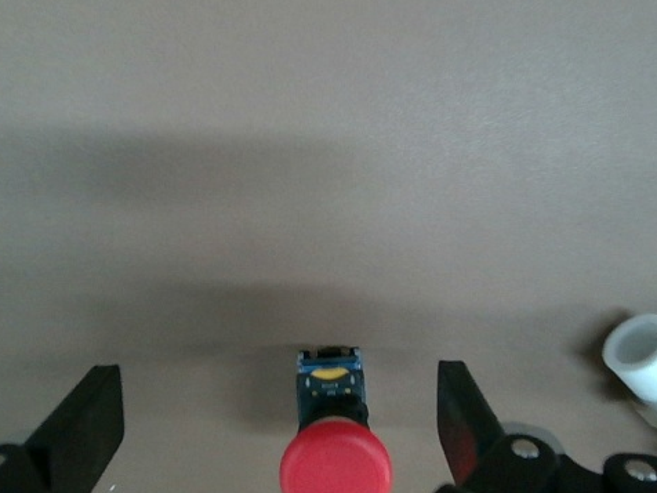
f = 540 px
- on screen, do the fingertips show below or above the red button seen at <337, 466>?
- above
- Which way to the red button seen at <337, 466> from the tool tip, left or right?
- right
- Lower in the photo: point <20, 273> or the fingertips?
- the fingertips
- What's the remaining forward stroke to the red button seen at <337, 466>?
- 0.018 m
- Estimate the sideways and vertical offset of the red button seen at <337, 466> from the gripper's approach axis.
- right: 0.018 m, down: 0.042 m
